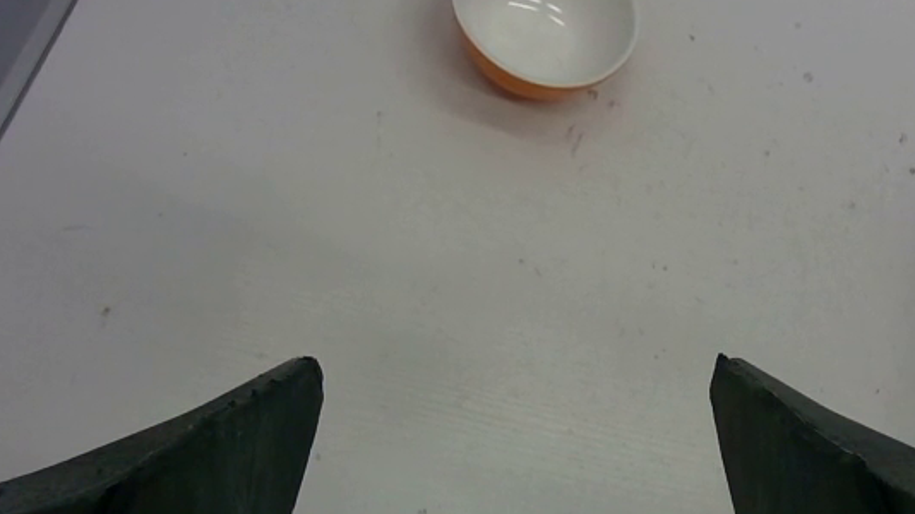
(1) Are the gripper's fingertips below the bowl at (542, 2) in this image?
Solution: yes
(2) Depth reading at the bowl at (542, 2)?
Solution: approximately 45.4 centimetres
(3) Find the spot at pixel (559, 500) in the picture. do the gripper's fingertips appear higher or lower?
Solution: higher
